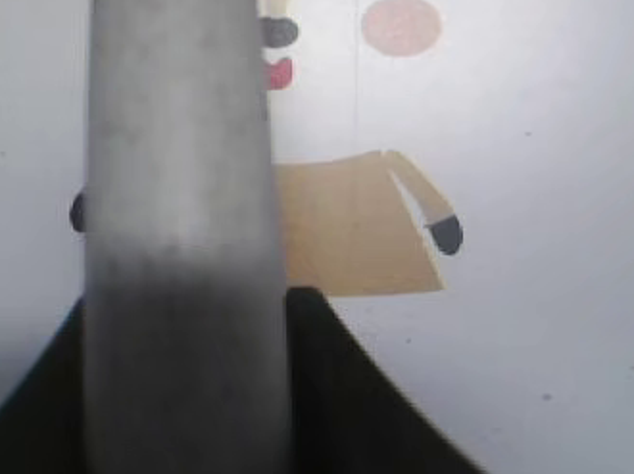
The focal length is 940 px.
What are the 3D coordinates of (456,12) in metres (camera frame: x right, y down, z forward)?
(0.022, -0.036, 0.153)

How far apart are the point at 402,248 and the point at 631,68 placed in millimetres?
45

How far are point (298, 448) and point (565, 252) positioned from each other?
0.240ft

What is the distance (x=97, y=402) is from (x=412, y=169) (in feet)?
0.265

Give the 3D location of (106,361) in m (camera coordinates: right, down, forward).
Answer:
(-0.019, 0.012, 0.086)

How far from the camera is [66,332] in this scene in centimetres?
10.5

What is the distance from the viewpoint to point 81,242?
0.157 metres

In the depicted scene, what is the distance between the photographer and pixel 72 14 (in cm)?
15.4

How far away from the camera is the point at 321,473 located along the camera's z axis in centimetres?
9.0

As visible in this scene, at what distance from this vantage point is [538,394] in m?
0.158

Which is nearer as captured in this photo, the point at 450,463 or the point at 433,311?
the point at 450,463

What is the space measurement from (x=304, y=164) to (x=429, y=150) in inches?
0.80

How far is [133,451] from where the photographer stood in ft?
0.273

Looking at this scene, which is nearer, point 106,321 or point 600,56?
point 106,321

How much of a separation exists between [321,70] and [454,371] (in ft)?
0.176

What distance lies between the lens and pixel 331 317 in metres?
0.112

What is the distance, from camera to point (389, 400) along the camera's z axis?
0.309 feet

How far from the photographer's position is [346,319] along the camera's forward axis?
6.21 inches

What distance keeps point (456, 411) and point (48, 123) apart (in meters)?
0.083

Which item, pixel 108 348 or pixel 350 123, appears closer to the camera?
pixel 108 348

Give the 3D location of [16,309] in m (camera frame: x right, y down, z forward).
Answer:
(-0.051, 0.013, 0.158)
